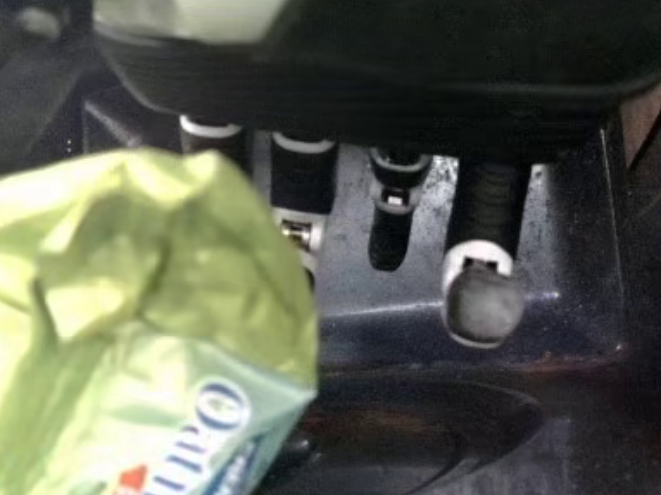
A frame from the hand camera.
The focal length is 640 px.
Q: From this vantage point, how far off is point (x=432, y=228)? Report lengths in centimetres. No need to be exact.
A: 29 cm
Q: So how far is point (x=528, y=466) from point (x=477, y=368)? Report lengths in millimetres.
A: 149 mm
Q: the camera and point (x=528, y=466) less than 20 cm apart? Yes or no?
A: yes
